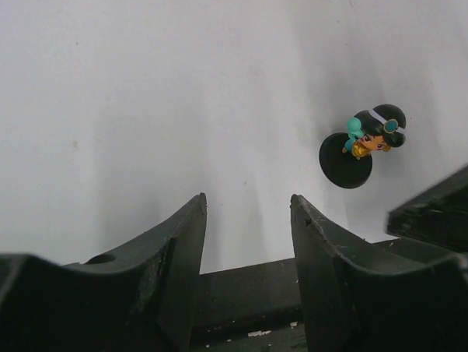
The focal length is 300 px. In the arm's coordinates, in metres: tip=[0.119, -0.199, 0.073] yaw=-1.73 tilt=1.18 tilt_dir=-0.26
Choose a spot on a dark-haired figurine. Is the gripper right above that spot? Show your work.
Dark-haired figurine: at (376, 129)
Going straight down, the gripper lands at: (224, 219)
Gap right in the image ≈ 0.092 m
Gap up in the image ≈ 0.054 m
Image right, in the arm's axes = (cos(yaw), sin(yaw)) = (cos(-1.73), sin(-1.73)) = (-0.159, -0.987)
Image up, in the arm's axes = (-sin(yaw), cos(yaw)) = (0.987, -0.159)
Move = gap right * image right + gap up * image up = 0.092 * (-0.159, -0.987) + 0.054 * (0.987, -0.159) = (0.039, -0.099) m
New position = tip + move = (0.119, -0.199) + (0.039, -0.099) = (0.158, -0.298) m
Distance to move = sqrt(0.039^2 + (-0.099)^2) = 0.106 m
Lined up (within 0.02 m)? 0.106 >= 0.02, so no
